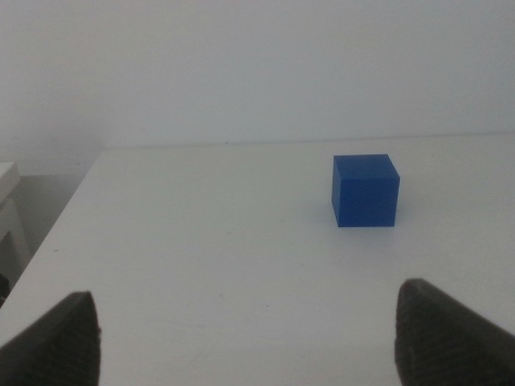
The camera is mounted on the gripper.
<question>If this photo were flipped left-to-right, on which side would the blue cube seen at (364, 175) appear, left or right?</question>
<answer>left</answer>
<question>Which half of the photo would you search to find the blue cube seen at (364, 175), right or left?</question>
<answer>right</answer>
